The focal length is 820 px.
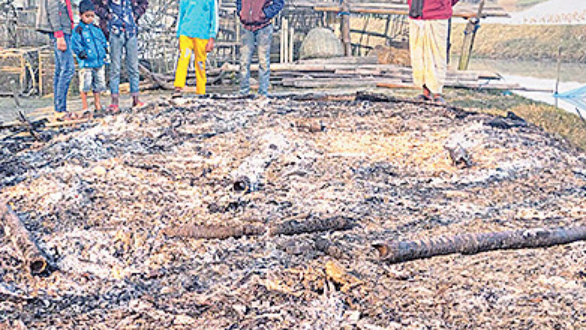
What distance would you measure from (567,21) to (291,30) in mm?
22574

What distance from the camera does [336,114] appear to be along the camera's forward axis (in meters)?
9.45

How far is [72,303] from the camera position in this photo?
4.35 meters

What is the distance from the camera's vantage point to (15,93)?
11975 millimetres

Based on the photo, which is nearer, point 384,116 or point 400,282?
point 400,282

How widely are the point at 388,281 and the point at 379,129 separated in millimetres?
4276

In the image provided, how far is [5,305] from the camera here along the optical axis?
428 centimetres

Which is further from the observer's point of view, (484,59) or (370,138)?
(484,59)

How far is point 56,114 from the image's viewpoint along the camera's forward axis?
9666 mm

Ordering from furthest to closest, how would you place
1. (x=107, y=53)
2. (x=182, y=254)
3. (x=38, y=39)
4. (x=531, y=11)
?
1. (x=531, y=11)
2. (x=38, y=39)
3. (x=107, y=53)
4. (x=182, y=254)

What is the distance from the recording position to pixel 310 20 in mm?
19548

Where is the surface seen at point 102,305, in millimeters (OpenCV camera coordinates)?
(-1002, 739, 4320)

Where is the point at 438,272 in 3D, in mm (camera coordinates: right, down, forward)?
(842, 621, 4714)

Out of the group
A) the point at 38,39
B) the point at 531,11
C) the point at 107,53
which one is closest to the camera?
the point at 107,53

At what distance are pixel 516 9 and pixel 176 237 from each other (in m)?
47.4

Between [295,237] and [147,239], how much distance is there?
0.95 meters

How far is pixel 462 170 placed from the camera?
7194 mm

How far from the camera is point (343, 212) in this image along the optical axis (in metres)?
5.87

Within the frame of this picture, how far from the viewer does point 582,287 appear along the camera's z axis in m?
4.54

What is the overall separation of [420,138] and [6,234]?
14.3 feet

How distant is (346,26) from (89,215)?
1348cm

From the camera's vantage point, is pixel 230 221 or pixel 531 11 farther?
pixel 531 11

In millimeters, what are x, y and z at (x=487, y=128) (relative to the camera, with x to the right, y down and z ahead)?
(2038, -382, 8560)
